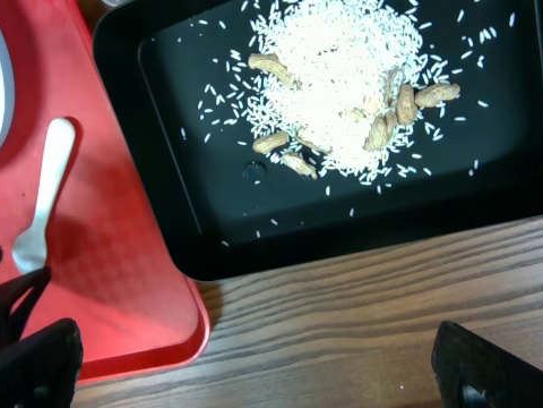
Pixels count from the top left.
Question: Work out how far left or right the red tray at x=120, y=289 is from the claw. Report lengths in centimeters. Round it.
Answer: left: 12cm

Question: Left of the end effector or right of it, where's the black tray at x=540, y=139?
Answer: right

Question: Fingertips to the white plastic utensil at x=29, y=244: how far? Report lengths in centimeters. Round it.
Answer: 30cm

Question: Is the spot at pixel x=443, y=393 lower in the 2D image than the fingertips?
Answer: yep

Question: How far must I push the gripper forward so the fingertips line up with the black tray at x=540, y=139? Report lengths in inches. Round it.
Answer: 6in

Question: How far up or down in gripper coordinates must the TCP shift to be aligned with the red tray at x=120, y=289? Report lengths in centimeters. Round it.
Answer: down: 13cm

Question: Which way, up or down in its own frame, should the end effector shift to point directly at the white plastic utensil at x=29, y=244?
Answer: down

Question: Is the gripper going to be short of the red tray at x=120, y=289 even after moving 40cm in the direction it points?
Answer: nope

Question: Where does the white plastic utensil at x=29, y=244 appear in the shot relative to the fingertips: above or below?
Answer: above

